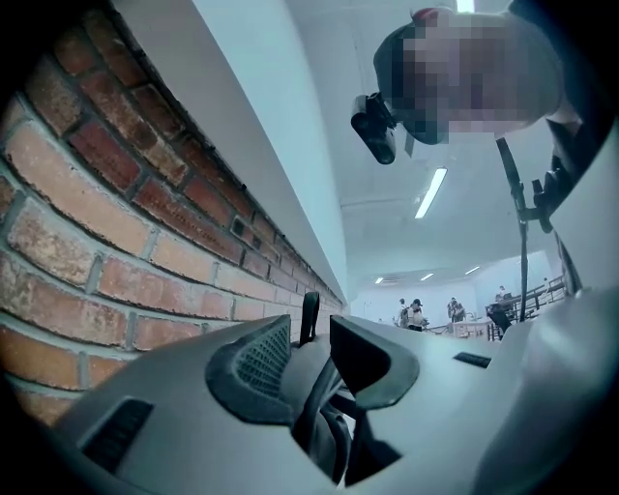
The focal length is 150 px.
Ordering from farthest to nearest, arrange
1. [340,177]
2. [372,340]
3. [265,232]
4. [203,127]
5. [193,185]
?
1. [340,177]
2. [265,232]
3. [193,185]
4. [203,127]
5. [372,340]

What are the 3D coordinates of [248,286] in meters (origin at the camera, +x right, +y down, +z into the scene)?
(-0.145, 0.096, 0.327)

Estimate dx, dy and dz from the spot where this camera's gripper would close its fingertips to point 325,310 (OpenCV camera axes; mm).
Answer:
(133, 512, 1103)

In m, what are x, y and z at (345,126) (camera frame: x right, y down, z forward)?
(0.418, -1.381, 1.379)

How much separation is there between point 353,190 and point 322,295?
6.051 ft

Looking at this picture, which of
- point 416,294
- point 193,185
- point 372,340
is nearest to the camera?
point 372,340

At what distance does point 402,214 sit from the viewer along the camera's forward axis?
2.59m

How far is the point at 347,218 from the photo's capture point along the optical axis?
293.0 centimetres

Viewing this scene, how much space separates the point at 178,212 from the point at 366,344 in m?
0.27

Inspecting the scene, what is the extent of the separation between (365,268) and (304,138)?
3427mm

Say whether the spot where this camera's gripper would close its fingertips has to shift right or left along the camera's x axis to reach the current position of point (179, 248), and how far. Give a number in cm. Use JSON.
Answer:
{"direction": "left", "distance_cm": 20.2}

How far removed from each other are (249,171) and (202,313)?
0.860 feet

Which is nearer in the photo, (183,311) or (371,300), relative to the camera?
(183,311)

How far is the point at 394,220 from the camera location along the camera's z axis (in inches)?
112.90

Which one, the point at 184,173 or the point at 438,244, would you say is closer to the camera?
the point at 184,173

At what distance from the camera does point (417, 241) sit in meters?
3.11

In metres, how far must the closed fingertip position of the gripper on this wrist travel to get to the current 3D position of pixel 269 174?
0.24

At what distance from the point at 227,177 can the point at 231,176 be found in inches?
0.54

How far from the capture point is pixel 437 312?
4008 mm

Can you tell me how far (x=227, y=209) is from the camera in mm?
281

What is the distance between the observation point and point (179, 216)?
0.18 m

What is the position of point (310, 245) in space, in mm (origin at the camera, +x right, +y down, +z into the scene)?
(5, -4, 493)

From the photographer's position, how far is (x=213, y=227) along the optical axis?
0.24m

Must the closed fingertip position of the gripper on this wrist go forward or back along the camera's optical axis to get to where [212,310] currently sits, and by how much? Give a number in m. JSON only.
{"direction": "forward", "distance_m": 0.112}

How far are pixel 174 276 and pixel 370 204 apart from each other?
262.5 centimetres

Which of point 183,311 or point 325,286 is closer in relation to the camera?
point 183,311

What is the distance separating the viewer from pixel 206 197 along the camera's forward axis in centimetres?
22.8
